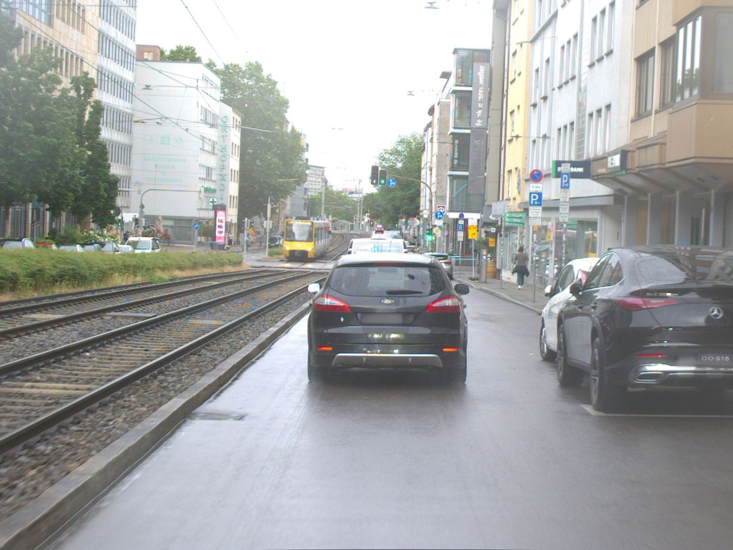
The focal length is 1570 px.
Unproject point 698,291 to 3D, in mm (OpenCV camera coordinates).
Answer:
(3013, 146, 14209)

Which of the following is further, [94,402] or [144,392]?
[144,392]

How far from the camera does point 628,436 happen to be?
13718 mm

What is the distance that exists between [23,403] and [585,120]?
37.2 m

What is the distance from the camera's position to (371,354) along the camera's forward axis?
54.4 feet

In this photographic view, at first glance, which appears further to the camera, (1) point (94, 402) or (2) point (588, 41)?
(2) point (588, 41)

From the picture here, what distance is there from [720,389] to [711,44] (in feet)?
47.8

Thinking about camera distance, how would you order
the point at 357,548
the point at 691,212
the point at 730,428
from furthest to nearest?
the point at 691,212 > the point at 730,428 > the point at 357,548

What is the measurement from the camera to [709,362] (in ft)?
46.3

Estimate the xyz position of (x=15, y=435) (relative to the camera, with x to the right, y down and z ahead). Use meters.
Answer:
(-2.87, 1.30, 12.90)

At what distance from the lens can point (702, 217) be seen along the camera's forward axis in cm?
3340

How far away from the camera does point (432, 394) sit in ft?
54.2

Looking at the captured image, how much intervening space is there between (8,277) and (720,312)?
23.9 meters

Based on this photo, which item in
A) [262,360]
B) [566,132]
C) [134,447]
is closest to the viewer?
[134,447]

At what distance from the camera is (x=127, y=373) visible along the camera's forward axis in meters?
19.0

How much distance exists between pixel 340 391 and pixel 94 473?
23.3ft

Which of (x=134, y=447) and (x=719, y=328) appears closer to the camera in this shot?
(x=134, y=447)

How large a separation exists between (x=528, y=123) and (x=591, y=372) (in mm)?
58594

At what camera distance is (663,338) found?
46.4 ft

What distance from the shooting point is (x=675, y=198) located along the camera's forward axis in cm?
3696

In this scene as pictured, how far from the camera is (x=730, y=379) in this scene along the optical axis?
1407cm

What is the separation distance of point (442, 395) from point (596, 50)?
34.4m

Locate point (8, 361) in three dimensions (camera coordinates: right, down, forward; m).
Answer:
(-4.40, 1.06, 19.34)
